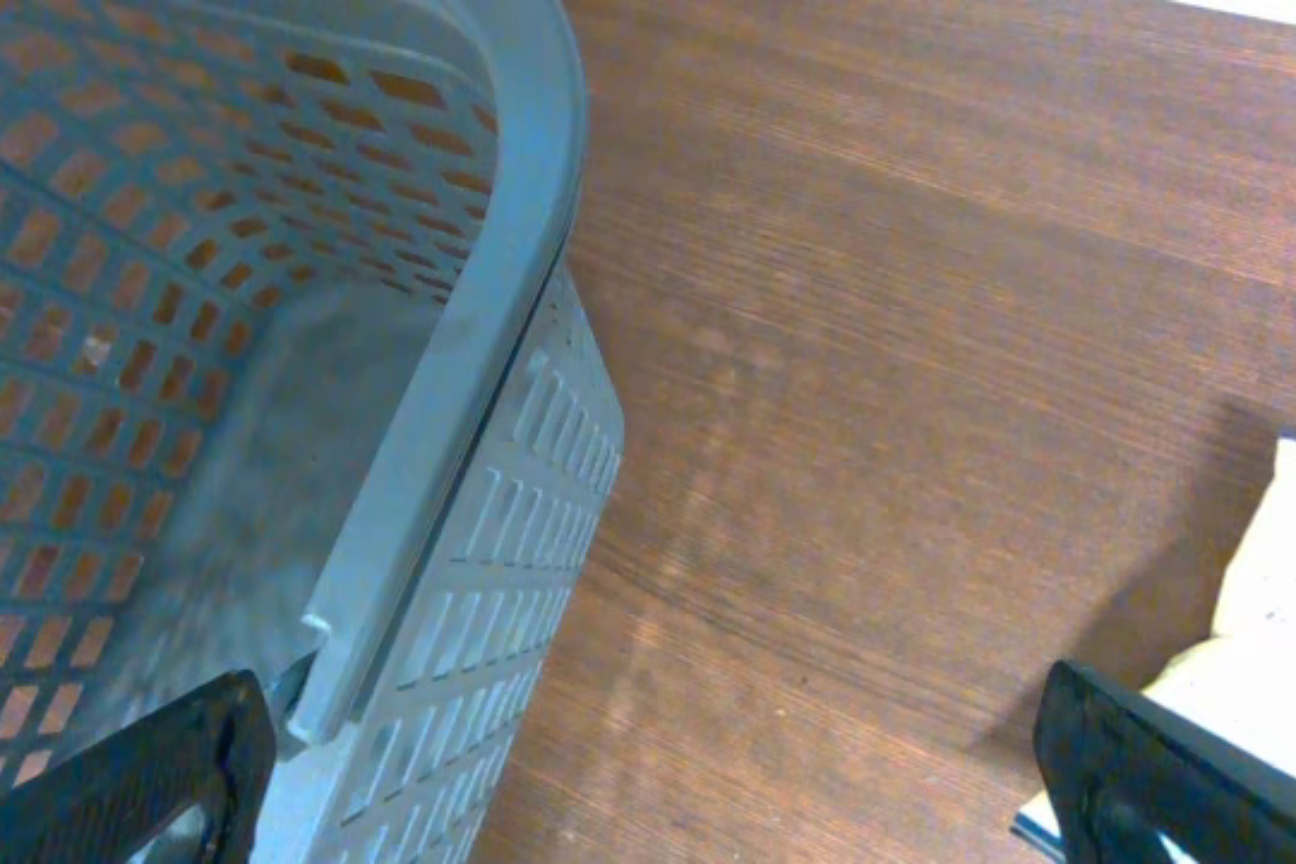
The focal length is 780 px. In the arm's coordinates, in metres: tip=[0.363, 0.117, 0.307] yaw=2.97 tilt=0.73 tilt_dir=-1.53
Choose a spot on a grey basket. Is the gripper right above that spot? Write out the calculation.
Grey basket: pixel (260, 433)
Spot straight below the gripper: (772, 651)
Offset right in the image ≈ -0.282 m
Offset up in the image ≈ 0.117 m
Image right, in the arm's axes = (cos(yaw), sin(yaw)) = (cos(2.97), sin(2.97)) = (-0.985, 0.171)
Image up, in the arm's axes = (-sin(yaw), cos(yaw)) = (-0.171, -0.985)
Move = offset right × image right + offset up × image up = -0.282 × (-0.985, 0.171) + 0.117 × (-0.171, -0.985) = (0.258, -0.163) m
Target = tip + move = (0.363, 0.117) + (0.258, -0.163) = (0.621, -0.046) m
Length of the move = √(0.258² + (-0.163)²) = 0.305 m
Lined up (within 0.02 m)? 0.305 ≥ 0.02, so no
